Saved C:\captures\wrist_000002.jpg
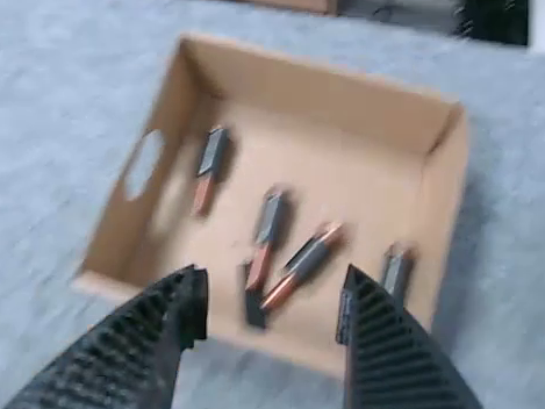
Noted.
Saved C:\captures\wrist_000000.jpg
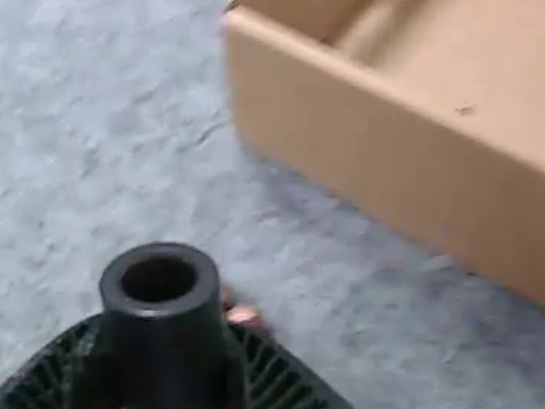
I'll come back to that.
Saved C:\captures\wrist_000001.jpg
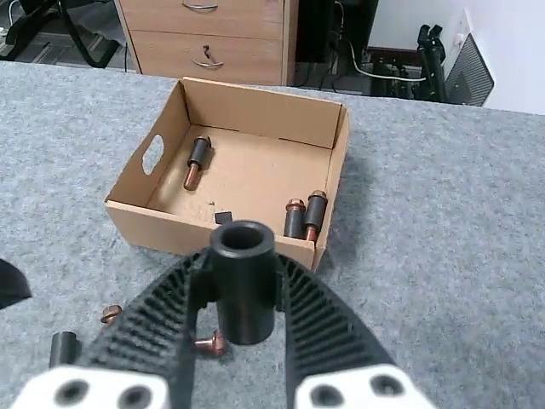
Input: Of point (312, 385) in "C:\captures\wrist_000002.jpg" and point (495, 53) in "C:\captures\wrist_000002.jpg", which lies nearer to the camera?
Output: point (312, 385) in "C:\captures\wrist_000002.jpg"
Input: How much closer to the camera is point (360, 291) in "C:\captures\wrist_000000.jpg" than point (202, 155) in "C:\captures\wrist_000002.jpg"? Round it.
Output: 11 centimetres
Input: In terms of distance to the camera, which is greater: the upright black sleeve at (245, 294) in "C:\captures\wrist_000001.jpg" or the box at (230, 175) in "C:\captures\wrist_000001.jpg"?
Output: the box
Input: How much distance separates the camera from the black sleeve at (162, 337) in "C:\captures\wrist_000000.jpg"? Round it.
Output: 11 centimetres
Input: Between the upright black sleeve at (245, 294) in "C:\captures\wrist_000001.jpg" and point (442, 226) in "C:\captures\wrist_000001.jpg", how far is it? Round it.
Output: 33 centimetres
